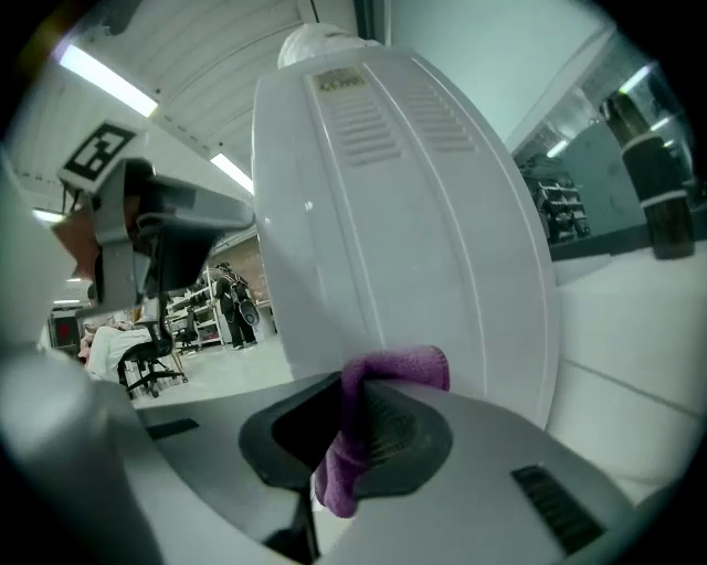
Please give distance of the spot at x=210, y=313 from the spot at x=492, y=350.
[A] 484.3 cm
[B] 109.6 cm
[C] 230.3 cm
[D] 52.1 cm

A

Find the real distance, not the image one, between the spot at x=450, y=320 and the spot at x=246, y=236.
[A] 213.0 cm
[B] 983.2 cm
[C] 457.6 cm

C

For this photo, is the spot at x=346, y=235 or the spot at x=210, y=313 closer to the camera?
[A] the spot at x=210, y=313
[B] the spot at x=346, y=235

B

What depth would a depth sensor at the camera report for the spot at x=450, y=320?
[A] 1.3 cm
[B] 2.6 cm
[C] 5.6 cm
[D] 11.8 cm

D

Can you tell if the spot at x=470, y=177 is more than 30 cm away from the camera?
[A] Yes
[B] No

B

